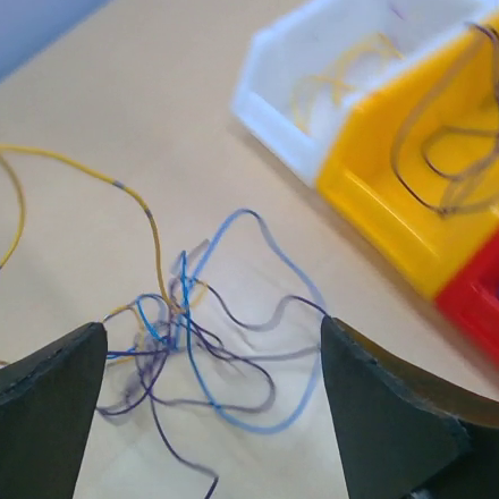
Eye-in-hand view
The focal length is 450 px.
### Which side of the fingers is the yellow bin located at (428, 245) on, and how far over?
right by 129 millimetres

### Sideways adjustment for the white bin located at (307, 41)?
right by 76 millimetres

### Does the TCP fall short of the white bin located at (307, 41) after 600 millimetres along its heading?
no

